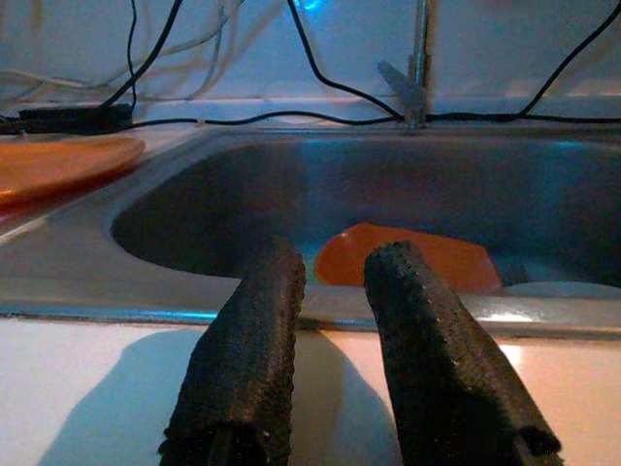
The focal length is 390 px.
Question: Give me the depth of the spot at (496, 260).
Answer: Somewhere near 49.5 centimeters.

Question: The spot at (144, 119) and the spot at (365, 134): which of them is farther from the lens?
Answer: The spot at (144, 119) is more distant.

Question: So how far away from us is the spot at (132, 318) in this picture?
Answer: I'd estimate 13.5 centimeters.

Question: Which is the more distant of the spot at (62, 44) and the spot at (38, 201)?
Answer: Farther: the spot at (62, 44)

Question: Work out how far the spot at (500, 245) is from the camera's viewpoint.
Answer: The camera is 49.4 centimeters from the spot at (500, 245).

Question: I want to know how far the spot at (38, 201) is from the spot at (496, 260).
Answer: I get 48.6 centimeters.

